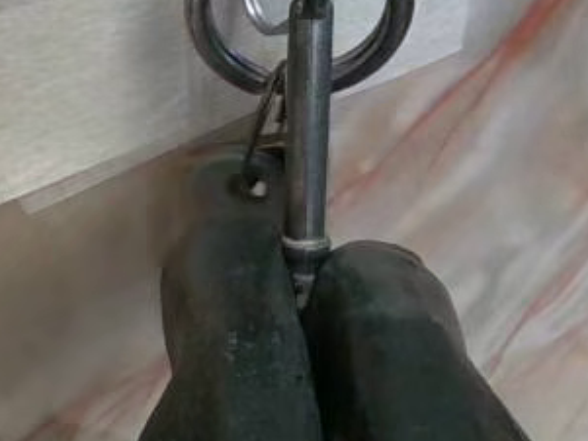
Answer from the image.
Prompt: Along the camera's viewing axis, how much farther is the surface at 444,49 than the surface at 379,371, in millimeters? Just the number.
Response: 93

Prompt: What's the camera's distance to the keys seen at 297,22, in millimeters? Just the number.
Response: 97

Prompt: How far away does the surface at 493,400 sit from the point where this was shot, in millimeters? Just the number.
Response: 71

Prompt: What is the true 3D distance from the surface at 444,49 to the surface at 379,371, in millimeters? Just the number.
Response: 107

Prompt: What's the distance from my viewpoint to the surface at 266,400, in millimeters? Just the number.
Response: 66

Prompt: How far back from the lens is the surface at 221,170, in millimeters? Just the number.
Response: 123

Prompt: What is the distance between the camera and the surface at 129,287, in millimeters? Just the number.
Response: 147

